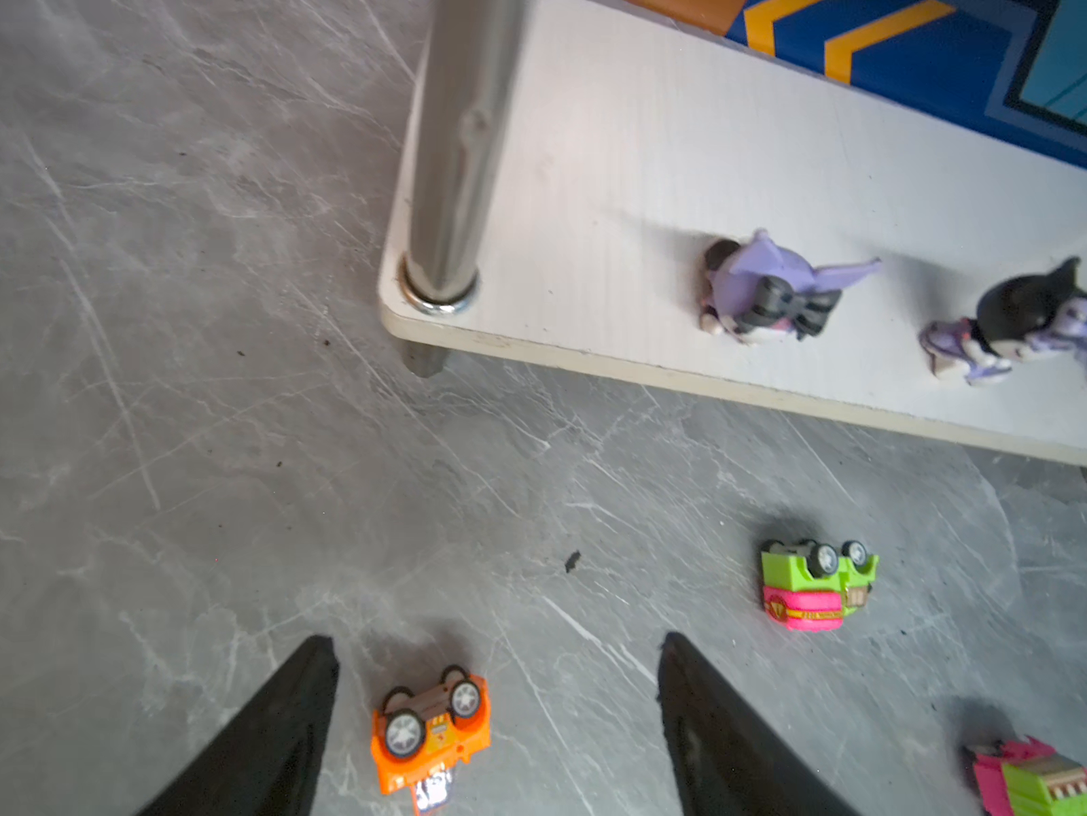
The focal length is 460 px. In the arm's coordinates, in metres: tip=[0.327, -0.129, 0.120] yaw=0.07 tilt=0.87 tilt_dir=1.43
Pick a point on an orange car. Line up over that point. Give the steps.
Orange car: at (433, 726)
Going straight down, the gripper lands at: (430, 627)
Error right in the image ≈ -0.001 m
Error up in the image ≈ -0.027 m
Image right, in the arm's axes = (cos(yaw), sin(yaw)) = (cos(0.07), sin(0.07)) = (0.998, 0.070)
Image up, in the arm's axes = (-sin(yaw), cos(yaw)) = (-0.070, 0.998)
Move = error right * image right + error up * image up = -0.001 * (0.998, 0.070) + (-0.027) * (-0.070, 0.998) = (0.001, -0.027) m
New position = tip + move = (0.327, -0.129) + (0.001, -0.027) = (0.328, -0.156) m
Distance to move = sqrt(0.001^2 + (-0.027)^2) = 0.027 m
Already lined up (within 0.02 m)? 0.027 >= 0.02, so no
